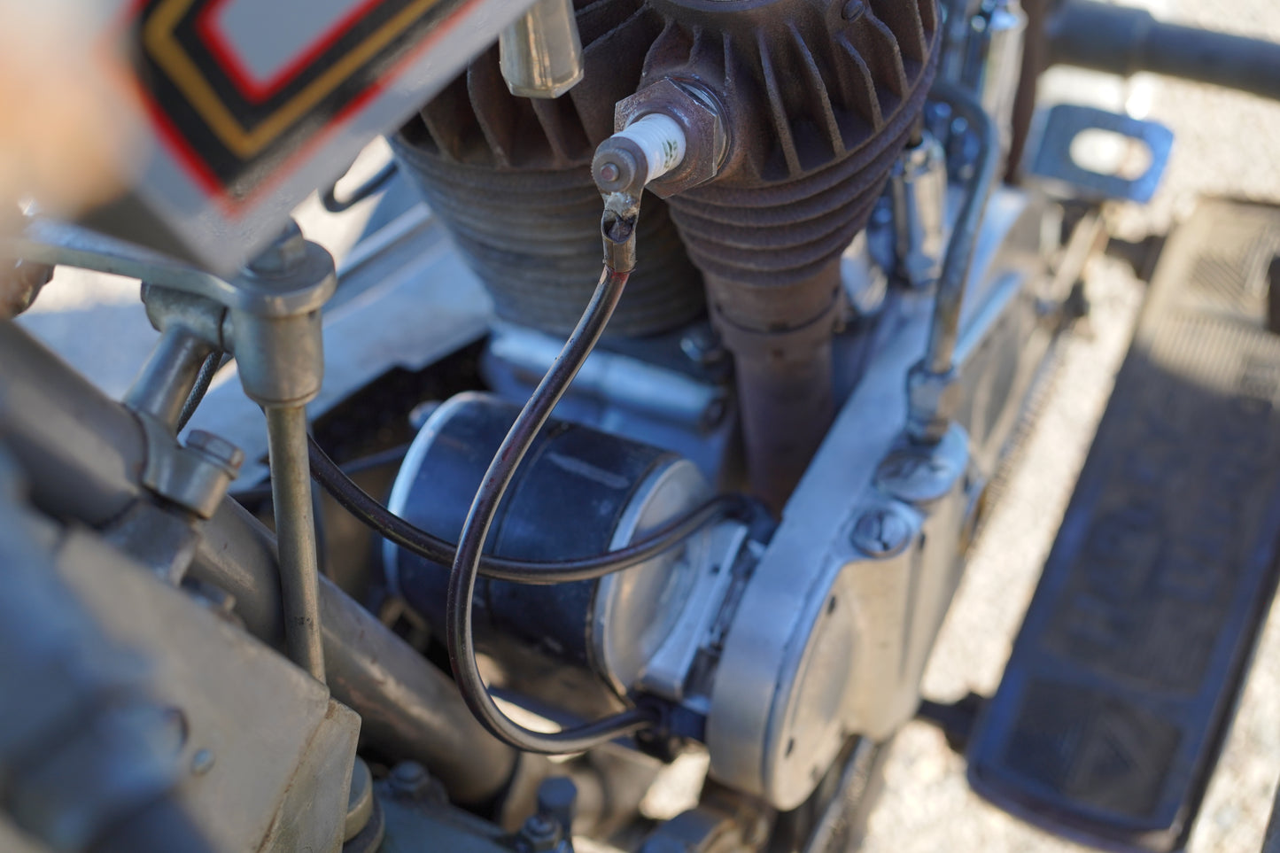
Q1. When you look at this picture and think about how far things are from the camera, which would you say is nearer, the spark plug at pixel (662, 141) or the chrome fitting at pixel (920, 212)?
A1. Looking at the spark plug at pixel (662, 141) and the chrome fitting at pixel (920, 212), the camera sits closer to the spark plug.

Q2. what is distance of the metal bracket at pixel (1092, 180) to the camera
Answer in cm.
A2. The scene depth at the metal bracket at pixel (1092, 180) is 127 centimetres.

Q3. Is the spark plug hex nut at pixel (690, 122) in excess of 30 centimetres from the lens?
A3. yep

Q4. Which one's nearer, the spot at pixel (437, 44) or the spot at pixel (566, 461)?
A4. Between the spot at pixel (437, 44) and the spot at pixel (566, 461), the one more in the foreground is the spot at pixel (437, 44).

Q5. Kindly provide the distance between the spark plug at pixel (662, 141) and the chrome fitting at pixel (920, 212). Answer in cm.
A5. The distance of the spark plug at pixel (662, 141) from the chrome fitting at pixel (920, 212) is about 34 centimetres.

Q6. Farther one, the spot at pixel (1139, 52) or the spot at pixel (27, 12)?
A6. Comparing how far the spot at pixel (1139, 52) and the spot at pixel (27, 12) are from the camera, the farther is the spot at pixel (1139, 52).

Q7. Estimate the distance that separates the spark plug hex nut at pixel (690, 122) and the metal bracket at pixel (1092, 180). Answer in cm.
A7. Measured in 3D, the distance from the spark plug hex nut at pixel (690, 122) to the metal bracket at pixel (1092, 180) is 59 centimetres.

